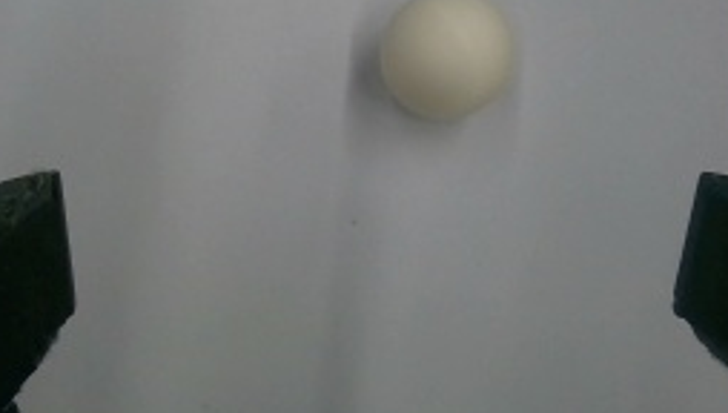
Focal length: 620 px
> How far from the camera would you say the ball @ (445, 55) is?
17.6 cm
> Point (356, 1) and the ball @ (445, 55): distance?
5.6 cm
> How far does the camera sit from point (356, 1)?
21.6 cm
> Which one is less deep in the scene, point (720, 225) or point (399, 184)?
point (720, 225)
> So how far is point (299, 394) from point (345, 30)?
12.3 cm
> For this image, is point (265, 84) less than 48 cm away from the camera?
yes
> Give the depth of point (345, 30) relative to the camera.
21.5 cm
